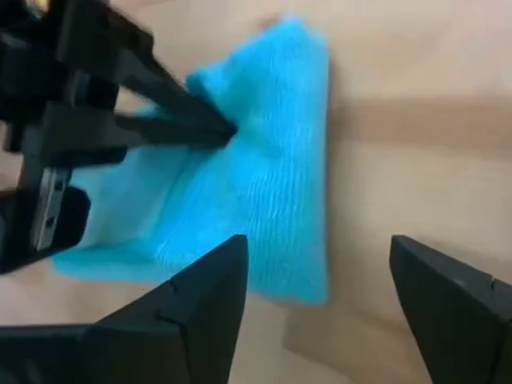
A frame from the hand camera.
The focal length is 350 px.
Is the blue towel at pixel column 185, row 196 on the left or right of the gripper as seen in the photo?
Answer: left
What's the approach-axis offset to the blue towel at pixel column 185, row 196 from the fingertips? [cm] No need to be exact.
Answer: 6
